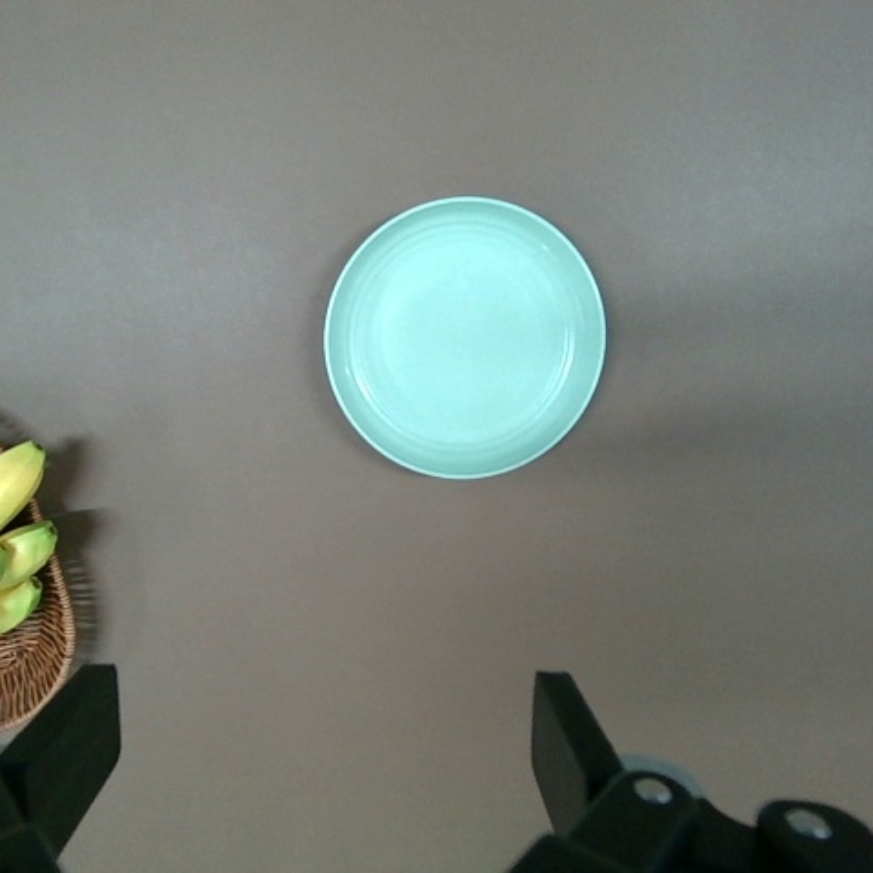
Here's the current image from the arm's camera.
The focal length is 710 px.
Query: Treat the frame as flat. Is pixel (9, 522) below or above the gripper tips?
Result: above
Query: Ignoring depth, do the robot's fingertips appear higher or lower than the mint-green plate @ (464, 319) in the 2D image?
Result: lower
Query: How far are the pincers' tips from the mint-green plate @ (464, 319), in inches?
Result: 15.4
